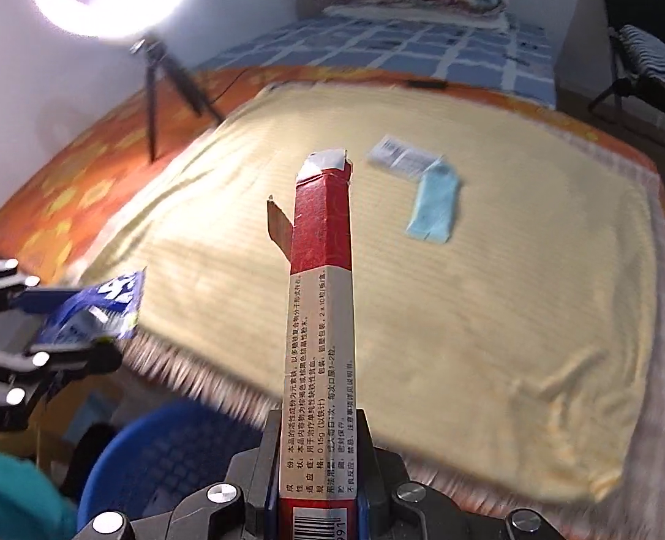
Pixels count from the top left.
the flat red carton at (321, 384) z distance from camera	3.4 in
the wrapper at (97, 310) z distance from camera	6.7 in
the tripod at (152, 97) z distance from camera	18.8 in
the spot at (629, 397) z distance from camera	8.4 in
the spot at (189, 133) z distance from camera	22.4 in
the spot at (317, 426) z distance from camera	3.2 in
